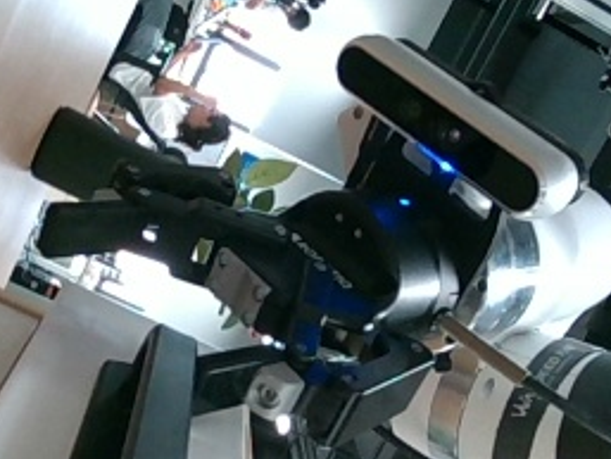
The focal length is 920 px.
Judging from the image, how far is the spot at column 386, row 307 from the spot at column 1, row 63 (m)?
approx. 0.428 metres
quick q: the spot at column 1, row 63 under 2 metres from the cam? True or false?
true
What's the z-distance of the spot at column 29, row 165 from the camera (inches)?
approx. 43.4 inches
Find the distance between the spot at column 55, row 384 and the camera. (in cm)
approx. 31.1 centimetres
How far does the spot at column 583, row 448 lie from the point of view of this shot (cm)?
approx. 51.0 centimetres
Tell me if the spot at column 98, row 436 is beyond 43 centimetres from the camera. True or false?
false
